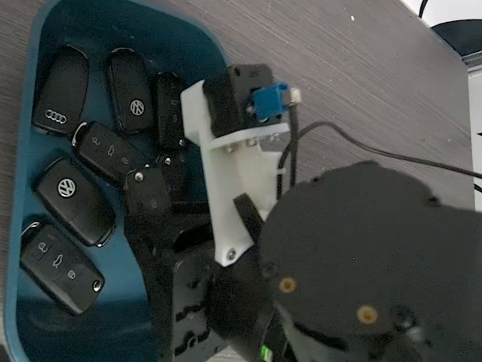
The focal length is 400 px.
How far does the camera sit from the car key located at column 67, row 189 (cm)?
around 28.9 cm

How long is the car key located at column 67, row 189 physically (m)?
around 0.066 m

